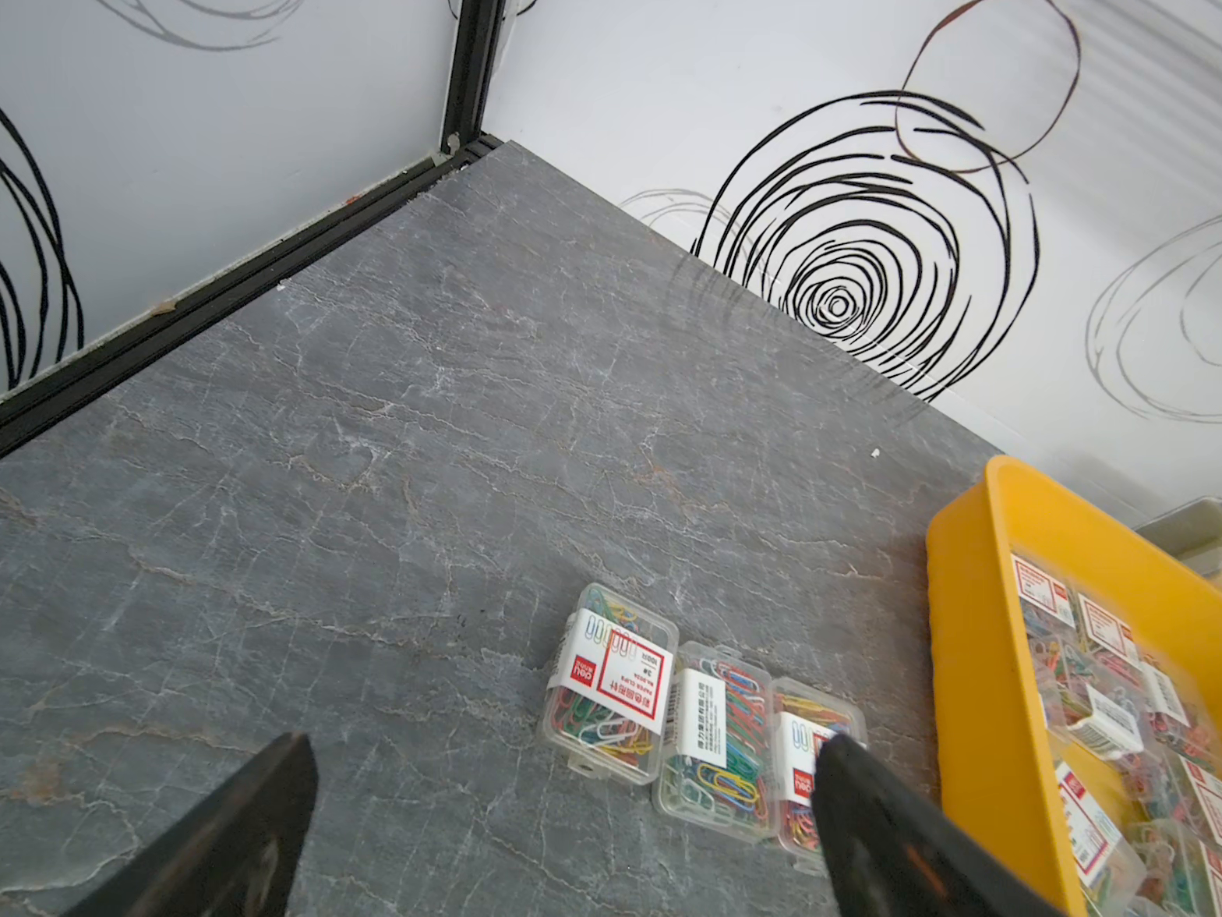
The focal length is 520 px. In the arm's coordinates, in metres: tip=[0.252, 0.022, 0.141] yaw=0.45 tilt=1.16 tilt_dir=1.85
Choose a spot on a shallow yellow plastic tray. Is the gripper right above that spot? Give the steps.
Shallow yellow plastic tray: at (1019, 512)
Going straight down, the gripper lands at: (433, 823)
Error right in the picture ~ 0.397 m
Error up in the picture ~ 0.188 m
Picture right, in the arm's axes = (cos(yaw), sin(yaw)) = (cos(0.45), sin(0.45)) = (0.900, 0.435)
Picture up, in the arm's axes = (-sin(yaw), cos(yaw)) = (-0.435, 0.900)
Move = error right * picture right + error up * picture up = 0.397 * (0.900, 0.435) + 0.188 * (-0.435, 0.900) = (0.276, 0.342) m
Target = tip + move = (0.252, 0.022) + (0.276, 0.342) = (0.528, 0.364) m
Length of the move = sqrt(0.276**2 + 0.342**2) = 0.439 m
Lined up (within 0.02 m)? 0.439 >= 0.02, so no
